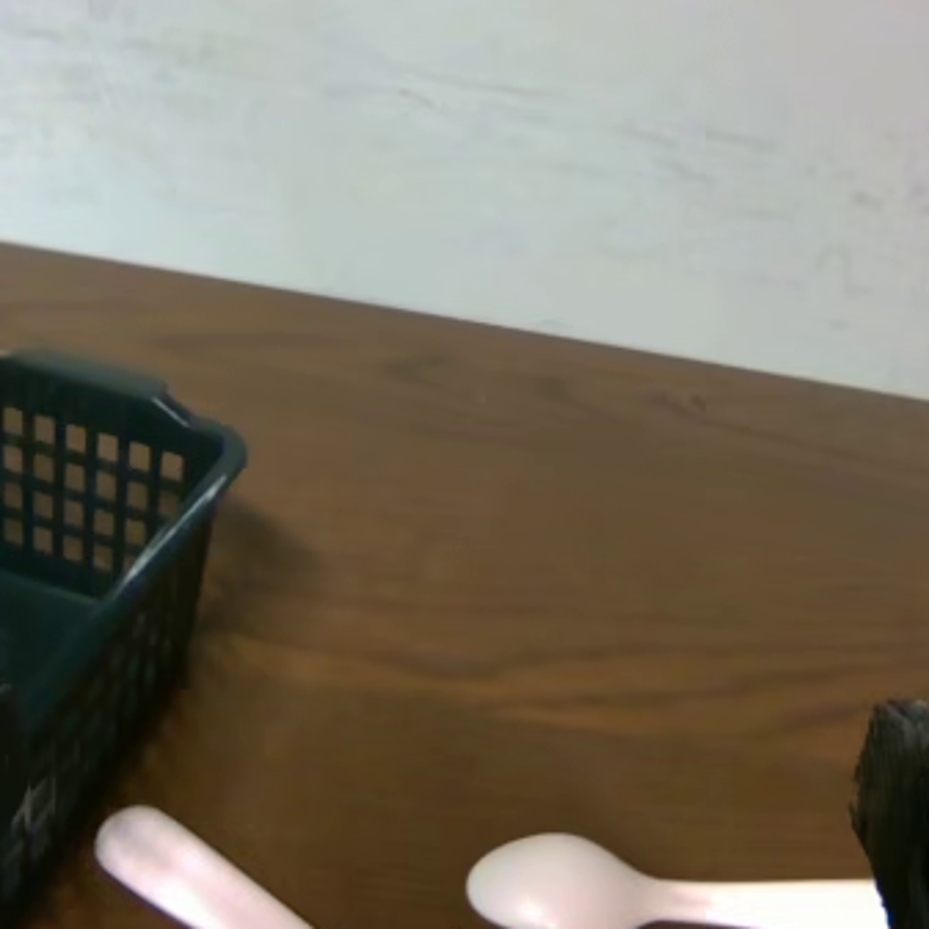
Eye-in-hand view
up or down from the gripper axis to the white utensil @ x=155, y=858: down
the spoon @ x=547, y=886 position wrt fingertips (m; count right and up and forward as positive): (0.033, -0.160, 0.111)
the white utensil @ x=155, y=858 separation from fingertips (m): 0.199
